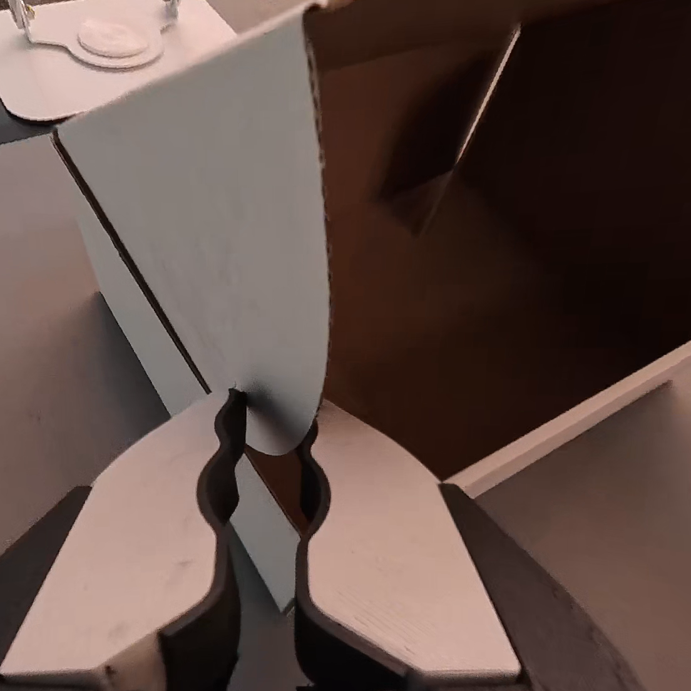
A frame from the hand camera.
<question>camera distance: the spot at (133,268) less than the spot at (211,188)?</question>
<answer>no</answer>
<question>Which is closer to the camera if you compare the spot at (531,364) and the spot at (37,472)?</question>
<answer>the spot at (37,472)</answer>
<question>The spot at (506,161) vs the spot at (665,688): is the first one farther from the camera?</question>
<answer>yes</answer>
